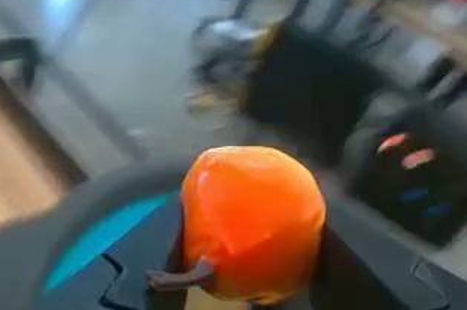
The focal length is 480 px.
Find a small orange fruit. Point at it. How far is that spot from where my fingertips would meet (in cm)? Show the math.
Where the fingertips would meet: at (256, 213), depth ≈ 10.9 cm
Small orange fruit: at (251, 222), depth ≈ 8.6 cm
Ahead = object depth − fingertip depth = 8.6 − 10.9 = -2.3 cm
Right of the fingertips ≈ -0.3 cm
Down from the fingertips ≈ -0.2 cm
Straight-line distance = √(ahead² + right² + down²) = √((-2.3)² + (-0.3)² + (-0.2)²) = 2.3 cm
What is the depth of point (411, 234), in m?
2.202
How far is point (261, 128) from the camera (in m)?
2.586
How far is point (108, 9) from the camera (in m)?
3.149
